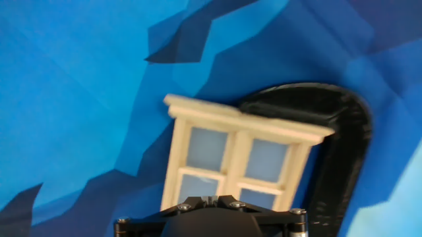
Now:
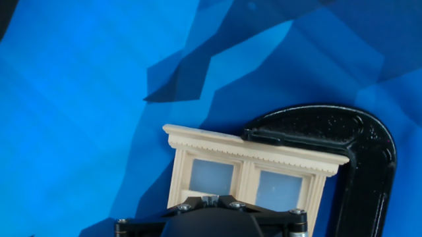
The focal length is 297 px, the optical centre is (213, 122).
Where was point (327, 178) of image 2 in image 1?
[311, 146]
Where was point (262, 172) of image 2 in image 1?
[254, 139]
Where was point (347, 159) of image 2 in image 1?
[331, 131]
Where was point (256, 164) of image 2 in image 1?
[249, 133]
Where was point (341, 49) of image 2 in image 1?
[337, 26]
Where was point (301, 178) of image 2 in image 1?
[287, 146]
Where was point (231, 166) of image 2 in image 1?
[226, 133]
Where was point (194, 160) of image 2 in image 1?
[193, 128]
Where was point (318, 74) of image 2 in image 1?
[313, 50]
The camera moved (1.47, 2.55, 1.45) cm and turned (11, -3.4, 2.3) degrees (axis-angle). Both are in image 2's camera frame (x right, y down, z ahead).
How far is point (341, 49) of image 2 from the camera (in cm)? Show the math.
Match in image 1: (337, 26)
Lens distortion: small
With the camera's turn undone = (337, 26) rotated by (-11, 3.4, -2.3) degrees = (349, 79)
Shift in y = 79 - 49 = 30 px
Pixels from centre = 79 - 122 = -43 px
Depth = (focal length × move down - pixels from centre × move ahead) / shift = (297 × 2.55 - (-43) × 1.45) / 30 = (757.35 - (-62.35)) / 30 = 819.7 / 30 = 27.3 cm
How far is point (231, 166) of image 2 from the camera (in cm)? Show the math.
Match in image 1: (226, 133)
Lens distortion: small
With the camera's turn undone = (226, 133) rotated by (-11, 3.4, -2.3) degrees = (246, 190)
Shift in y = 190 - 166 = 24 px
Pixels from centre = 190 - 122 = 68 px
Depth = (focal length × move down - pixels from centre × move ahead) / shift = (297 × 2.55 - 68 × 1.45) / 24 = (757.35 - 98.6) / 24 = 658.75 / 24 = 27.4 cm
